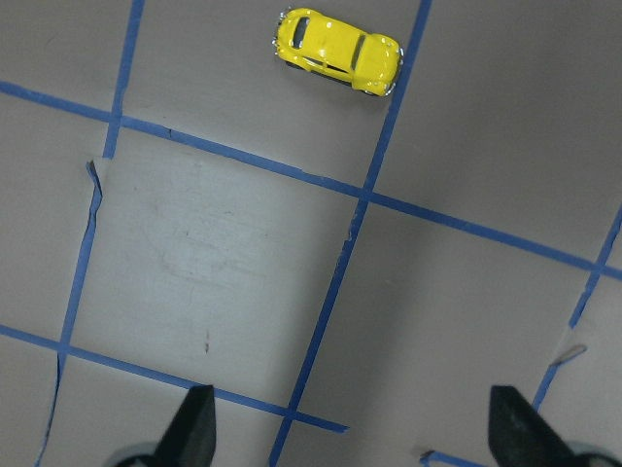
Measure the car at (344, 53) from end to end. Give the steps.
Physical span: about 11.0 cm
Edges: (277, 29), (397, 72)
Apparent span = sqrt((397 - 277)^2 + (72 - 29)^2) = 127 px
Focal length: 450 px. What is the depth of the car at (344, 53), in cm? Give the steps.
Distance from the camera = focal length * physical span / apparent span = 450 * 11.0 / 127 = 39.0 cm
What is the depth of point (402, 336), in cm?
45.9
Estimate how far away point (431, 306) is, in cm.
45.3
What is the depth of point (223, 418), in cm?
47.6
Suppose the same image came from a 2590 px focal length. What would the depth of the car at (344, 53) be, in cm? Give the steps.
Distance from the camera = focal length * physical span / apparent span = 2590 * 11.0 / 127 = 224.3 cm
